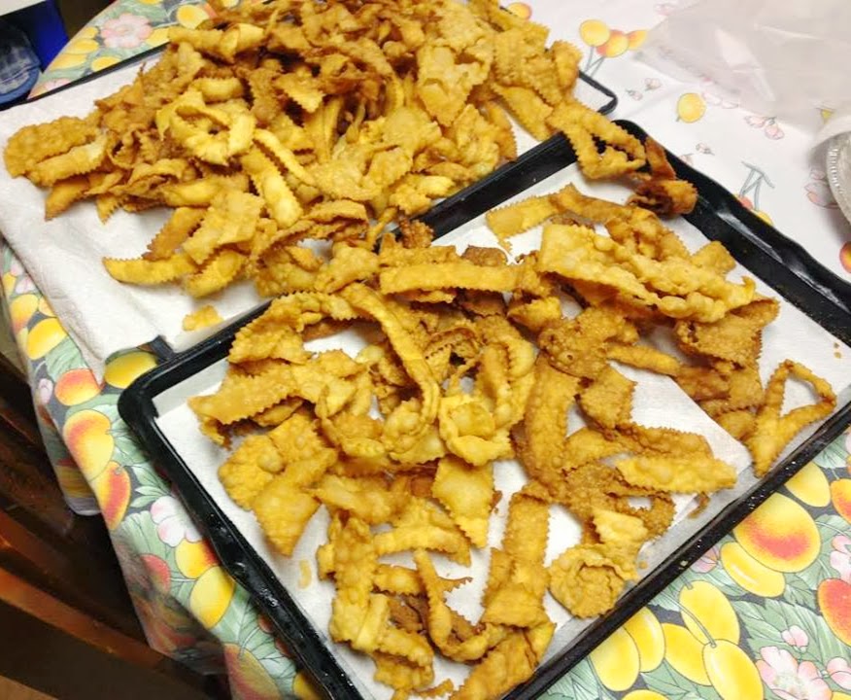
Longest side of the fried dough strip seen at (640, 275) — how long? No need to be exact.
14 centimeters
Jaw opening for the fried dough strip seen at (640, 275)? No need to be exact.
3 centimeters
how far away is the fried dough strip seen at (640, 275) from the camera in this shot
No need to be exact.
74 centimeters
